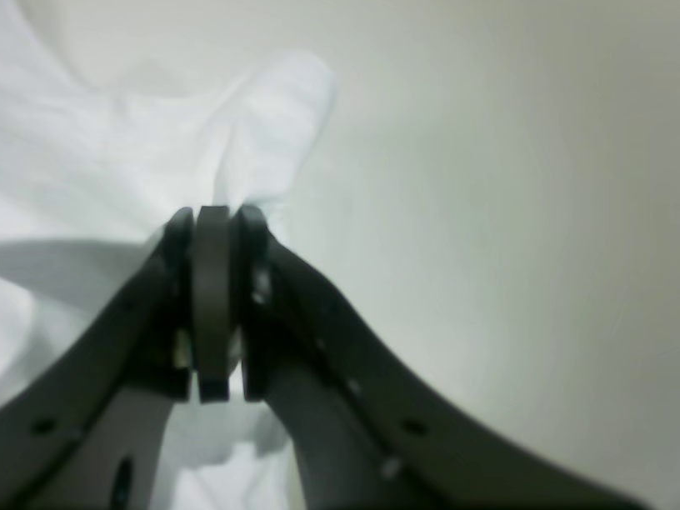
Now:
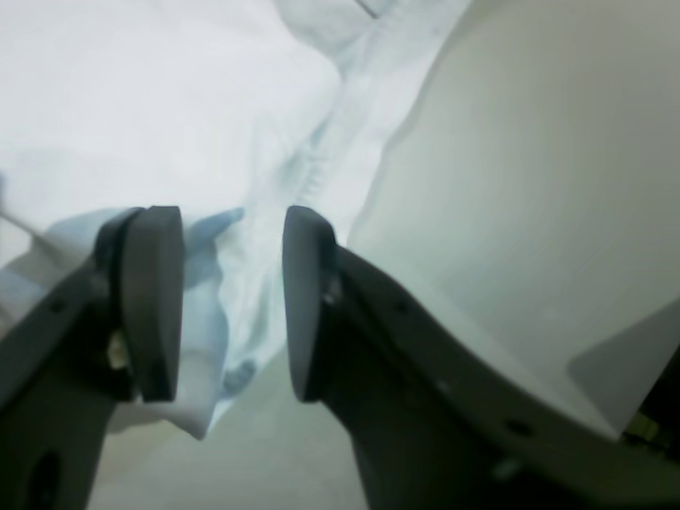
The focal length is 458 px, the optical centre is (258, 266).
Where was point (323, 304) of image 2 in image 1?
on the gripper
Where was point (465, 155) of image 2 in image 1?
out of view
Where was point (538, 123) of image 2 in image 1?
out of view
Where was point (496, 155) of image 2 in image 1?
out of view
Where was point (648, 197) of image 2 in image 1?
out of view
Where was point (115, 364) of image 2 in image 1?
on the gripper
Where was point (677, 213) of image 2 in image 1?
out of view
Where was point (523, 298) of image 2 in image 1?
out of view
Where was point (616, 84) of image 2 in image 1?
out of view
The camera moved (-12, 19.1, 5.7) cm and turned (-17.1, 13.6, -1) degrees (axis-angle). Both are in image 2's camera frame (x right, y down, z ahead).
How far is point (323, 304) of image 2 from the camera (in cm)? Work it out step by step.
Same point in image 1: it moves with the camera, so can't triangulate
Estimated depth ≈ 8.4 cm
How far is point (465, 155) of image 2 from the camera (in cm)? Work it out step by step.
Same point in image 1: out of view, so can't triangulate
Estimated depth ≈ 21.6 cm
